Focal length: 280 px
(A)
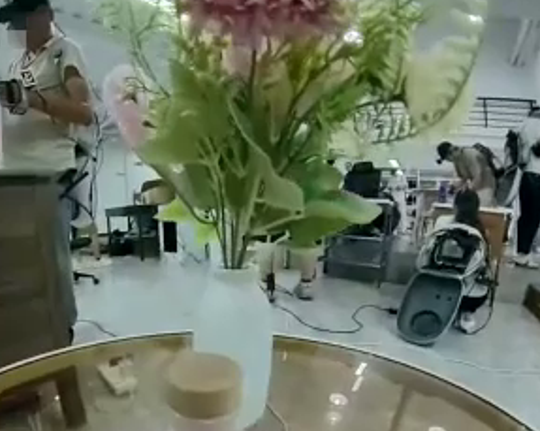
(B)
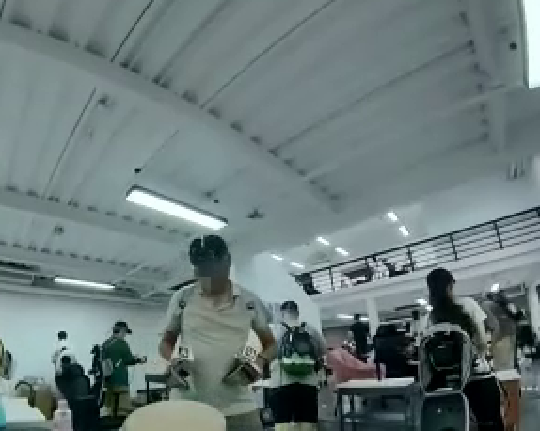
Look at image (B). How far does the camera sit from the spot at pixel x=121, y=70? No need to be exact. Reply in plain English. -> The spot at pixel x=121, y=70 has a depth from the camera of 1.6 m.
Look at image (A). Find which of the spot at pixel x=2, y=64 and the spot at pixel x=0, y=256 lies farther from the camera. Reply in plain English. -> Given the spot at pixel x=2, y=64 and the spot at pixel x=0, y=256, the farther one from the lens is the spot at pixel x=2, y=64.
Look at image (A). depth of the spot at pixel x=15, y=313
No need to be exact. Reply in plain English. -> The estimated depth of the spot at pixel x=15, y=313 from the camera is 0.5 m.
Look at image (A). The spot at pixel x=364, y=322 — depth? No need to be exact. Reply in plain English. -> The distance between the lens and the spot at pixel x=364, y=322 is 1.6 m.
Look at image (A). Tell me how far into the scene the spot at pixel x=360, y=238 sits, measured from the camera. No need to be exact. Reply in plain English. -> The range from the camera to the spot at pixel x=360, y=238 is 2.8 m.
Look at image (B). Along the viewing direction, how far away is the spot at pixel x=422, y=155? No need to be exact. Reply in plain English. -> The distance from the camera to the spot at pixel x=422, y=155 is 3.0 m.
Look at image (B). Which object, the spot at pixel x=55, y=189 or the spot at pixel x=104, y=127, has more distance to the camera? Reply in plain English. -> Looking at the spot at pixel x=55, y=189 and the spot at pixel x=104, y=127, the one further back is the spot at pixel x=55, y=189.
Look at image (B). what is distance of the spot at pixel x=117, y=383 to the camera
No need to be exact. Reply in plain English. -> The photo places the spot at pixel x=117, y=383 at a depth of 2.4 m.
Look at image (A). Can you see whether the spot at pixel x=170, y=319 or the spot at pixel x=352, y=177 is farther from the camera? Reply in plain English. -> Between the spot at pixel x=170, y=319 and the spot at pixel x=352, y=177, the one lying at greater depth is the spot at pixel x=352, y=177.
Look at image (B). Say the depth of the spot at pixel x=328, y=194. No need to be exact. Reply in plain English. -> From the lens, the spot at pixel x=328, y=194 is about 3.5 m away.
